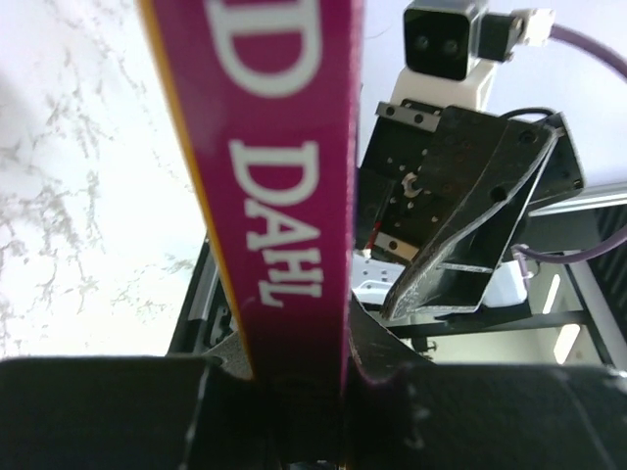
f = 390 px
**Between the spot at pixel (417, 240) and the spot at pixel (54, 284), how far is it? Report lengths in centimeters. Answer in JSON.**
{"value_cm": 25.9}

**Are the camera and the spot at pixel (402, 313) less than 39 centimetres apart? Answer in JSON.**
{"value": true}

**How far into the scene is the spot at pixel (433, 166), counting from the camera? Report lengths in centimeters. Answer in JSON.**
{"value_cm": 22.4}

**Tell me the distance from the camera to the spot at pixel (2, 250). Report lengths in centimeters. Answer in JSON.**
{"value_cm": 24.5}

